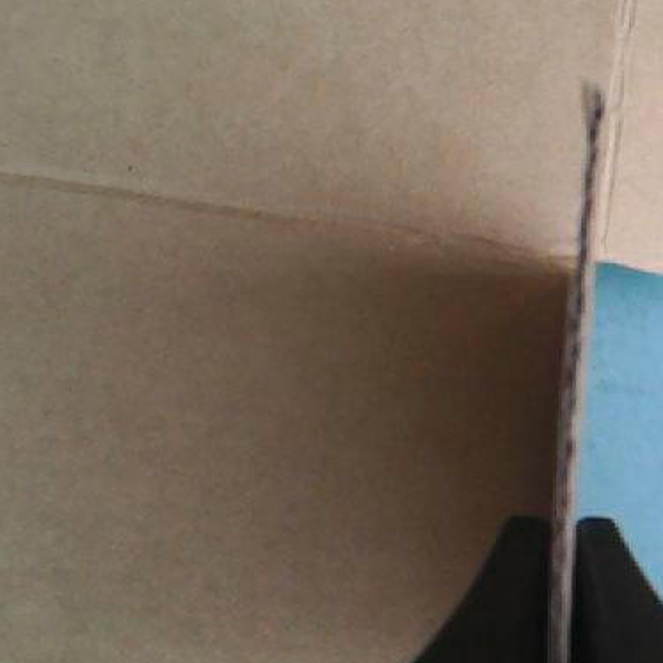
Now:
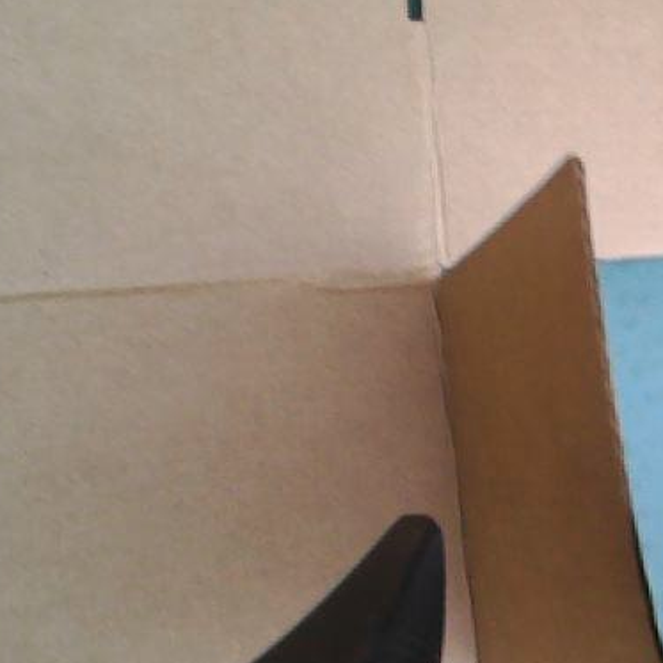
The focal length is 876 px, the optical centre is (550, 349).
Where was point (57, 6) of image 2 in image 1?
out of view
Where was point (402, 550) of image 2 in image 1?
on the gripper
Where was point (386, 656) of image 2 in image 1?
on the gripper
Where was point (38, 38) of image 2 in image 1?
out of view
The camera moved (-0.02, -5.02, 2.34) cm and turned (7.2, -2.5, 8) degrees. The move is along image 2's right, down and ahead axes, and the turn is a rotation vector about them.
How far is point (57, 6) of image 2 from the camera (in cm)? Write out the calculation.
In image 1: out of view, so can't triangulate
Depth by eye ≈ 18.4 cm
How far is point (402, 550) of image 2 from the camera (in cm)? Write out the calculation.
In image 1: it moves with the camera, so can't triangulate
Depth by eye ≈ 10.6 cm
